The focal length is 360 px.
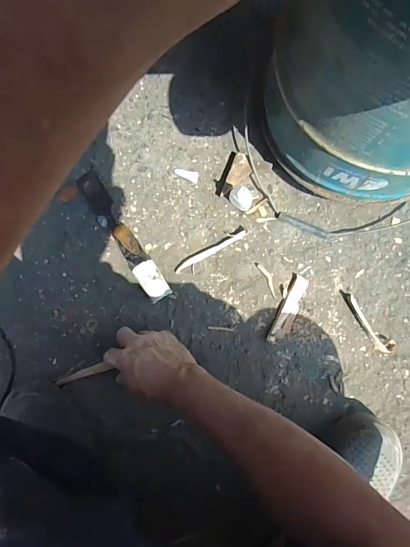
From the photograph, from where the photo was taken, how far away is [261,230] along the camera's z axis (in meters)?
0.54

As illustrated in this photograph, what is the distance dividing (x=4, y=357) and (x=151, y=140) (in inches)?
15.80

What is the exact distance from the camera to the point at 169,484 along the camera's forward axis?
0.53 m

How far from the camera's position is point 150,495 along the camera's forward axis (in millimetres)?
519

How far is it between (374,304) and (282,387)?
18.2 centimetres

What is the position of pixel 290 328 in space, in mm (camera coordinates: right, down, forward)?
(125, 80, 533)

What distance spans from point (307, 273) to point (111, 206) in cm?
31.0

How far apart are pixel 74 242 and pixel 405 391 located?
540 millimetres

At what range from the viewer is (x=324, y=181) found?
471 mm

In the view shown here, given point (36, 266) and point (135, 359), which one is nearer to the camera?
point (135, 359)

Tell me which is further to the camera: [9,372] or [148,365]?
[9,372]

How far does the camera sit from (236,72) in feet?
1.78

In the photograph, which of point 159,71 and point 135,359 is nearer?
point 135,359

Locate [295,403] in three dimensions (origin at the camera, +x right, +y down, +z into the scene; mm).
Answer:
(132, 190, 531)

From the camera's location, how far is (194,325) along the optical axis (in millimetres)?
544

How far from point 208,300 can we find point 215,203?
0.477 feet

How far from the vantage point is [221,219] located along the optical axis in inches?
21.47

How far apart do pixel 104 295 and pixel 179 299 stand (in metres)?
0.12

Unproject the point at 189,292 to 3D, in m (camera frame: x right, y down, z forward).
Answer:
(-0.023, 0.028, 0.545)

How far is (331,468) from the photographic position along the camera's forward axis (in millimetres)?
309

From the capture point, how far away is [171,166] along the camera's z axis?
550 mm
